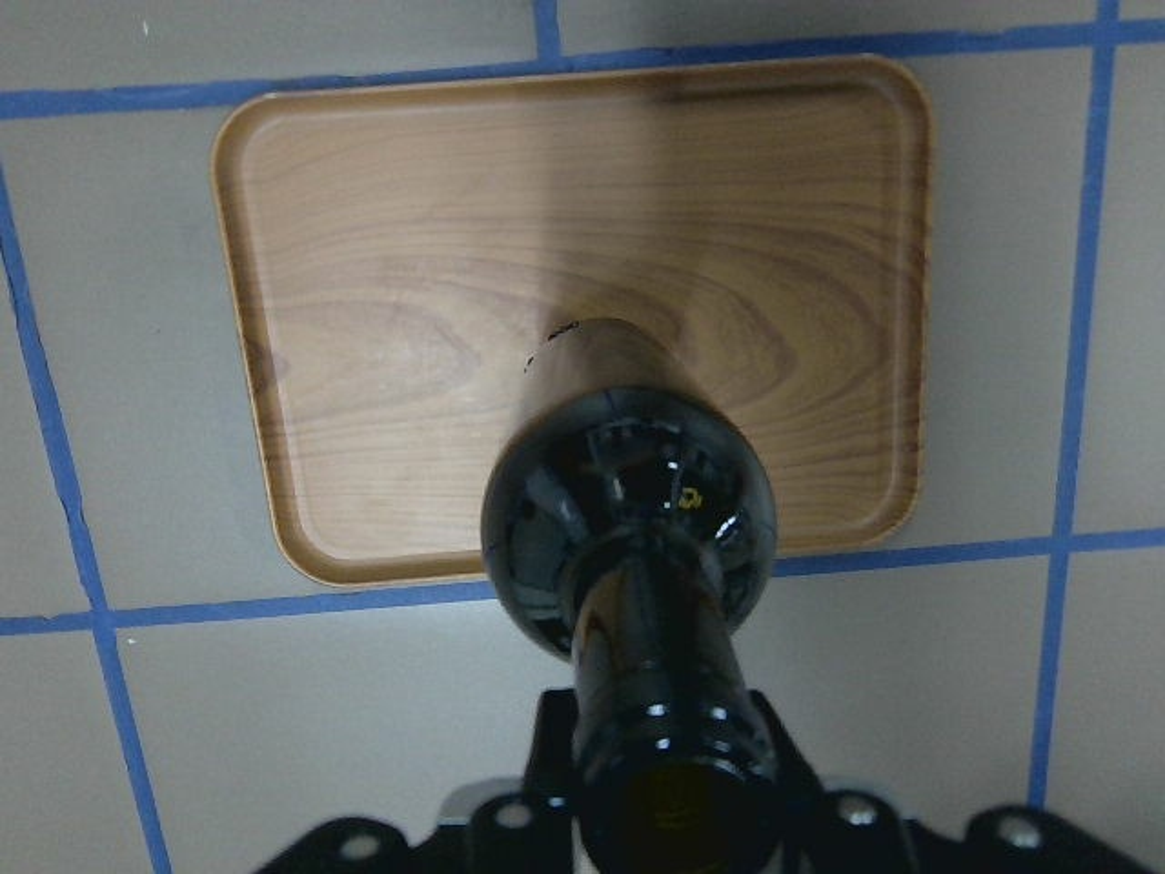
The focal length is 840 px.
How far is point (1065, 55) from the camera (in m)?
0.367
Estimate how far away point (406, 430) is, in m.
0.396
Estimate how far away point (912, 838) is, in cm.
11.2
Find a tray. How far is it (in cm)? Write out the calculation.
Location: (734, 208)
Opposite edges: (242, 345), (925, 300)
Apparent size = sqrt((925 - 242)^2 + (345 - 300)^2) = 684 px
Real size: about 31.4 cm
Depth = focal length * real size / apparent size = 840 * 31.4 / 684 = 38.6 cm
